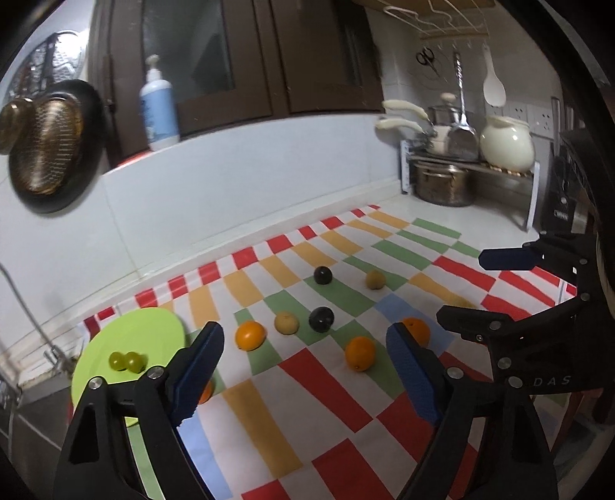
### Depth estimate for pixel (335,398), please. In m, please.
0.192

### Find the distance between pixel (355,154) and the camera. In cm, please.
53.6

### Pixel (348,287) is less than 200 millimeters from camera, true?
No.

